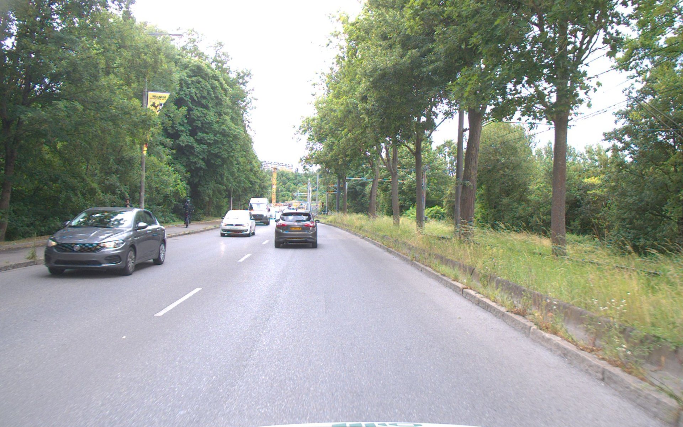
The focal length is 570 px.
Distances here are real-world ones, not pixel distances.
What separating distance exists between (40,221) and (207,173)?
25780mm

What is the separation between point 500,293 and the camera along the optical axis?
9.12 meters

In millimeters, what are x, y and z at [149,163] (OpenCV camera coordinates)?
(-13325, -2985, 38650)

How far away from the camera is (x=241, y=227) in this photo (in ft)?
106

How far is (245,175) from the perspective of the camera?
71017 millimetres

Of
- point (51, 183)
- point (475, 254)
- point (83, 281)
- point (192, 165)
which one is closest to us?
point (83, 281)

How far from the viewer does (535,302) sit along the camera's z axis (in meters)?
8.18

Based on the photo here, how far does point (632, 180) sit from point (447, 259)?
82.4ft

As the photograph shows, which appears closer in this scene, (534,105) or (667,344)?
(667,344)

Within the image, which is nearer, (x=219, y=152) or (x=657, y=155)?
(x=657, y=155)

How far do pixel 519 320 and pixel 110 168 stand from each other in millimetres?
28368

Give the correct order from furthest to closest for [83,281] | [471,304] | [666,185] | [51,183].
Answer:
1. [666,185]
2. [51,183]
3. [83,281]
4. [471,304]

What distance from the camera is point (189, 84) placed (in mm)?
48639

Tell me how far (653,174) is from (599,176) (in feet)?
26.0

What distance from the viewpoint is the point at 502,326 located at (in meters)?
7.75

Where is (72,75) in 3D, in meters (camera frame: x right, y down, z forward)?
(-10.25, -4.79, 21.43)

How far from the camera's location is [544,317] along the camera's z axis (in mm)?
7191

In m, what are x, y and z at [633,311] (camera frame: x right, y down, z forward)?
(3.18, 1.07, 6.40)

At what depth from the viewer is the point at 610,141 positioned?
117 feet

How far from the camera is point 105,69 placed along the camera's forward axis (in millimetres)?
22394

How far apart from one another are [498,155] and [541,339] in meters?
43.2

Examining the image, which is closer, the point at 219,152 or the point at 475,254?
the point at 475,254

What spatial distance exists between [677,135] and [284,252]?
22.0 meters
